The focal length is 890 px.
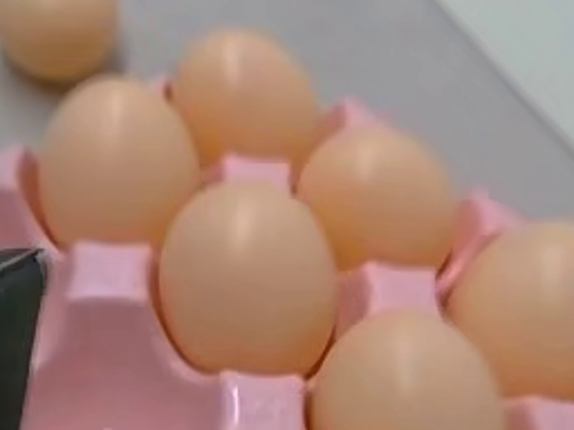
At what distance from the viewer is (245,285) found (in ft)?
0.60

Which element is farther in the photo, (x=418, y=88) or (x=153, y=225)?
(x=418, y=88)

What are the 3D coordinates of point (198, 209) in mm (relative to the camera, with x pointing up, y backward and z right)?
(1, -191, -19)

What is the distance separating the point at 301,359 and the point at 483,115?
15.1 centimetres

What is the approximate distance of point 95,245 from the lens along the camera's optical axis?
19.3 cm

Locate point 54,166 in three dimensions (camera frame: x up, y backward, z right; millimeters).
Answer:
(11, -203, -54)

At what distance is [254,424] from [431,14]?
0.22 metres

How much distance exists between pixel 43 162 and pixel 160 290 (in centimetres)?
4.5

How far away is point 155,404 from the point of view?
18.5cm

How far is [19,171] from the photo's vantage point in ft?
0.68

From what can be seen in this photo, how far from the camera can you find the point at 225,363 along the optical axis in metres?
0.18

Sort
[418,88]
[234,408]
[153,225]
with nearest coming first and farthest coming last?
[234,408] → [153,225] → [418,88]

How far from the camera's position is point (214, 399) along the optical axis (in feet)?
0.57

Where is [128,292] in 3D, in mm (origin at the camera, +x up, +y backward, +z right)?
(-16, -185, -33)

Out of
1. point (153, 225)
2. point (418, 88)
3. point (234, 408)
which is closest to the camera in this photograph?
point (234, 408)

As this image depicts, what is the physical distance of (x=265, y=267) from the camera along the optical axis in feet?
0.60

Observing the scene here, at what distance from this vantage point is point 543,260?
0.650 ft

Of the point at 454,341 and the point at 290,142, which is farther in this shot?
the point at 290,142

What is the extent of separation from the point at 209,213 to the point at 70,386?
0.05 m

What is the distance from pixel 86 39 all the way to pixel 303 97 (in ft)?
0.24

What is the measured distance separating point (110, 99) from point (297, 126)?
0.05m

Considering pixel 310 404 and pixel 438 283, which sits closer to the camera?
pixel 310 404

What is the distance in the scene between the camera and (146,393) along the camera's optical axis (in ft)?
0.61
